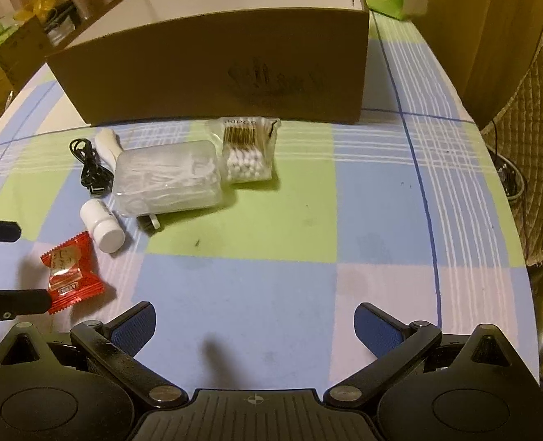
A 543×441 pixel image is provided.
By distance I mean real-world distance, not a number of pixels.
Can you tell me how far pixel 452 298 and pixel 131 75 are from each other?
1.145 feet

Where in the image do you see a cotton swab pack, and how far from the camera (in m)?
[250,149], 0.243 m

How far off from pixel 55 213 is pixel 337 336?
29.8 centimetres

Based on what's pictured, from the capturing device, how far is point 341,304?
196 millimetres

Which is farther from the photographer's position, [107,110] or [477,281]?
[107,110]

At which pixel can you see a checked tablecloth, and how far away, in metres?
(297, 276), 0.210 metres

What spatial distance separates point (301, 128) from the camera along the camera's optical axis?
0.29 meters

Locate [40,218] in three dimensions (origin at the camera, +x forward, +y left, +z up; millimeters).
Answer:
(269, 253, 5)

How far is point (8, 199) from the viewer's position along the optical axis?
29.6cm

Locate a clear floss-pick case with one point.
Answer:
(168,181)

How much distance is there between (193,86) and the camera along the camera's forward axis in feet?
0.91

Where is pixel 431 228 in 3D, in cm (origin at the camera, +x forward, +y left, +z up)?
(21.8, -12.6, -0.5)

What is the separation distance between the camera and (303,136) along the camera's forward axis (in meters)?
0.28

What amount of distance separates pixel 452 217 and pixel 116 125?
1.235 ft

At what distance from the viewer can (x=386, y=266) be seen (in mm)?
207

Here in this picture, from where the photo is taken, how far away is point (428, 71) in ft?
1.08

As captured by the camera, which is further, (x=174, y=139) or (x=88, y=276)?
(x=174, y=139)

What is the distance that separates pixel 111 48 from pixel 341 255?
0.28 metres

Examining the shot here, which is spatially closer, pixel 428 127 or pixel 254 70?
pixel 254 70

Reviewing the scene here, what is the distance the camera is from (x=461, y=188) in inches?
9.26
